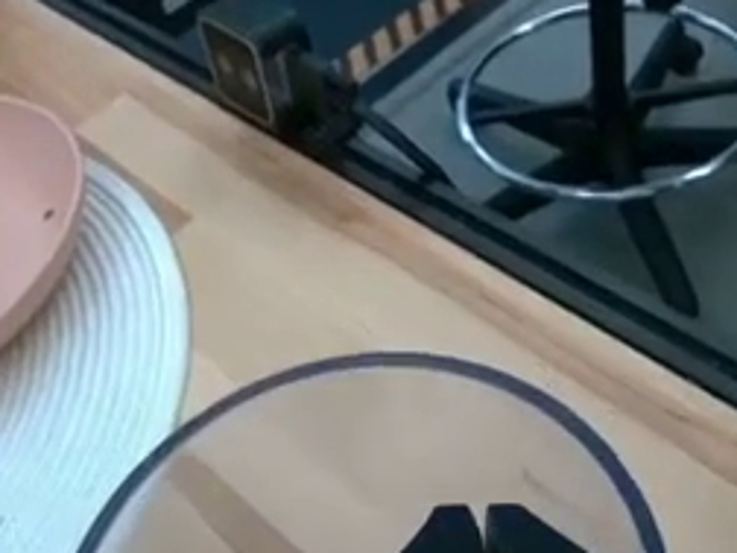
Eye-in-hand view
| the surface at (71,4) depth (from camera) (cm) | 57.5 |
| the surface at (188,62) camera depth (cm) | 50.3 |
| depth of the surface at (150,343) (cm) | 37.3 |
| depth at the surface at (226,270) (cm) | 39.0 |
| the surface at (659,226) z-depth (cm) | 136.2 |
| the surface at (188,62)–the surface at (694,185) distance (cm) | 120.5 |
